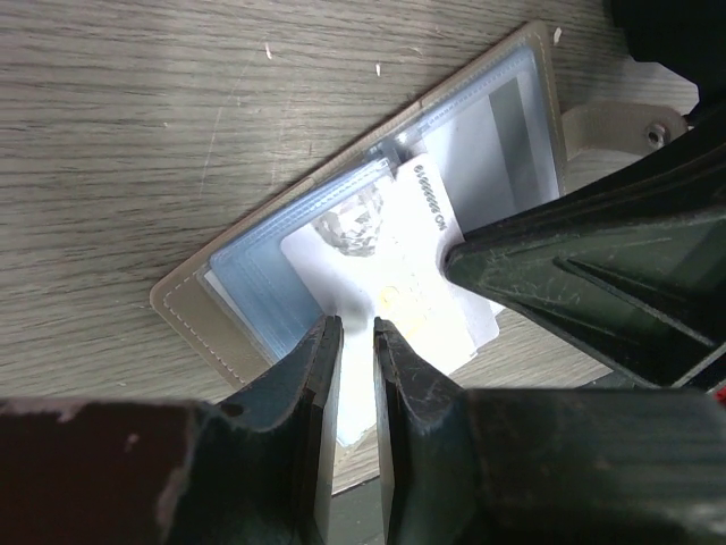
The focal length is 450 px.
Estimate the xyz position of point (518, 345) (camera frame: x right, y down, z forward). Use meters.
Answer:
(0.080, 0.036, 0.229)

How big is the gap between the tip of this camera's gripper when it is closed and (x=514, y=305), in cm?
5.5

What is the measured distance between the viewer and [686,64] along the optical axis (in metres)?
0.171

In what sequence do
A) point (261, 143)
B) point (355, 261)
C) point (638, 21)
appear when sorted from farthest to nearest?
point (638, 21), point (355, 261), point (261, 143)

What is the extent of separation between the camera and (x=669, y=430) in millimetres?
33

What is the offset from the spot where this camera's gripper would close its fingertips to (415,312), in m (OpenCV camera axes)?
(0.022, -0.004, 0.015)

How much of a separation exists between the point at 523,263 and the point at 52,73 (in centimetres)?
13.1

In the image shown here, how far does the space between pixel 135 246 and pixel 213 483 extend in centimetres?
9.8

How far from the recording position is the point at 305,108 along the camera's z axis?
0.418 feet

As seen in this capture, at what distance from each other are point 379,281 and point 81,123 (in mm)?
94

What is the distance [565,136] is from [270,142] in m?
0.124

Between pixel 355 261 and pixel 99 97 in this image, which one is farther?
pixel 355 261

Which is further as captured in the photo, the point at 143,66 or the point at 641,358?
the point at 641,358

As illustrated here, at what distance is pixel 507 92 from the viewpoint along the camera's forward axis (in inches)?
6.07

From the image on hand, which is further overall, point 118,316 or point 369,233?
point 369,233

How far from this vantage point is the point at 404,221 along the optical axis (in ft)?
0.482

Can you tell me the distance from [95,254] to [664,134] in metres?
0.183

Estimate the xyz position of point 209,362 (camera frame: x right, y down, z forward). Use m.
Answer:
(-0.049, 0.028, 0.140)

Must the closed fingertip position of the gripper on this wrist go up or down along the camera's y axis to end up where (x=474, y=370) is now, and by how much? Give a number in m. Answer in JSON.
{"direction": "down", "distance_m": 0.028}

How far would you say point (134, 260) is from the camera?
11.8cm

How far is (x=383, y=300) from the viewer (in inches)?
6.17

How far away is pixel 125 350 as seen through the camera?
0.126 m

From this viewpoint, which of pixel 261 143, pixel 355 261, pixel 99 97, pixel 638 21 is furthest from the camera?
pixel 638 21

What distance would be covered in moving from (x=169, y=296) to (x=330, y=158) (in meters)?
0.063

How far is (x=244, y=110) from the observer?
0.391 ft

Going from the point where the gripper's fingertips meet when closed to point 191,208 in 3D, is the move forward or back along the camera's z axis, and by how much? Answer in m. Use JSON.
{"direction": "back", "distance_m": 0.028}

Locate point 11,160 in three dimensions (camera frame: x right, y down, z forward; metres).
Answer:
(-0.078, -0.025, 0.098)
